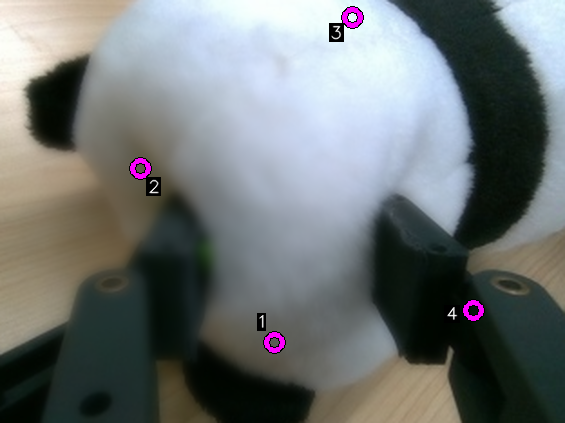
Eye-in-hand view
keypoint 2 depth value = 97mm
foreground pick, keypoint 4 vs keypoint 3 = Keypoint 4
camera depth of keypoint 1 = 86mm
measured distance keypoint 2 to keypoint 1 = 54mm
